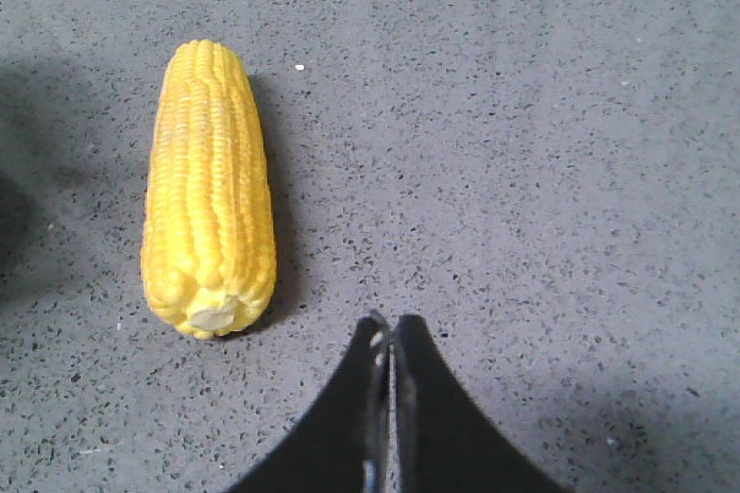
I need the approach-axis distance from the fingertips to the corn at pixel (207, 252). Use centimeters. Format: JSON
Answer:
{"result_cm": 9.9}
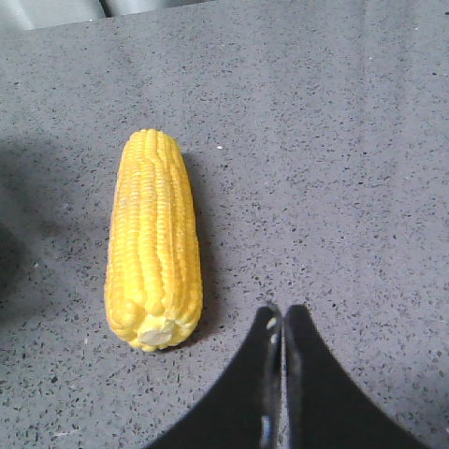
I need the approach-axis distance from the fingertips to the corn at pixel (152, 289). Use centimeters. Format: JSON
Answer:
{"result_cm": 10.2}
